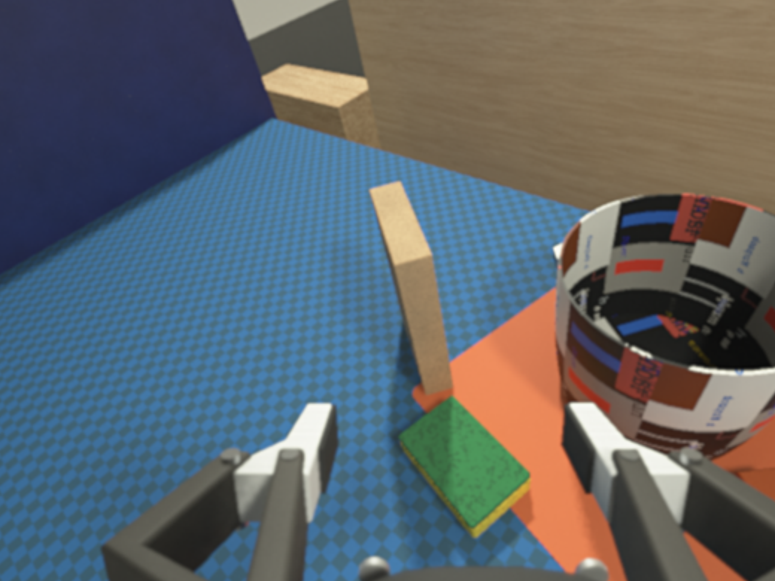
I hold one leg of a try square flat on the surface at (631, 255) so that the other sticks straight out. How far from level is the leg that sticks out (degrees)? 3 degrees
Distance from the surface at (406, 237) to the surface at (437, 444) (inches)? 6.9 inches
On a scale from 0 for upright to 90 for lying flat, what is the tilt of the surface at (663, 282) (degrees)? 6 degrees
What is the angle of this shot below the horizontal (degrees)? 44 degrees
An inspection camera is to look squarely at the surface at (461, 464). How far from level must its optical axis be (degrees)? 90 degrees
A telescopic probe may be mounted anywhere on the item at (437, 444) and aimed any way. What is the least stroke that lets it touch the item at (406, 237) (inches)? 0.9 inches
